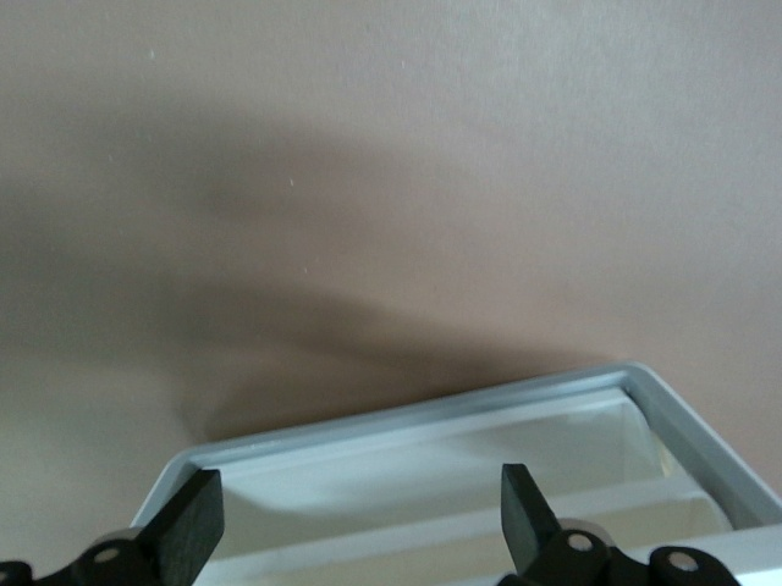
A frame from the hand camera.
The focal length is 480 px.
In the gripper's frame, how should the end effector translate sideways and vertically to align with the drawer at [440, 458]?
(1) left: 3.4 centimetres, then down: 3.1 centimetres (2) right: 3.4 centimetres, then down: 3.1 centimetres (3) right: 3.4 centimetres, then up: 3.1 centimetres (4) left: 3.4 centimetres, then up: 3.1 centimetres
2
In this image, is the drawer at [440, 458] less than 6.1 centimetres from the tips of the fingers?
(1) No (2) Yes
1
